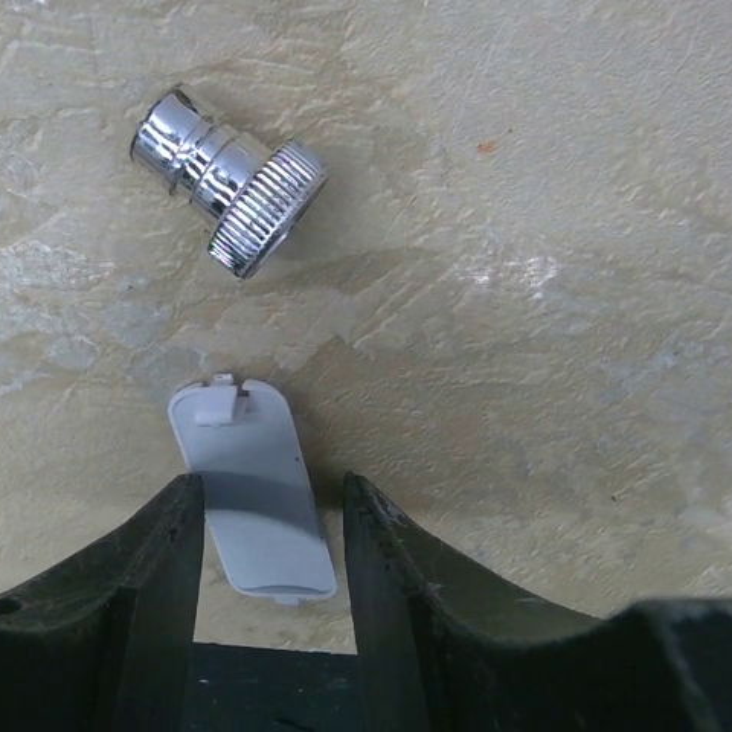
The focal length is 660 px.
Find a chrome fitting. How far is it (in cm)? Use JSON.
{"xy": [249, 186], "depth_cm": 9.9}
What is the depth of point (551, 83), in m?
0.110
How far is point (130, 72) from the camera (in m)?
0.112
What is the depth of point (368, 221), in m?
0.123
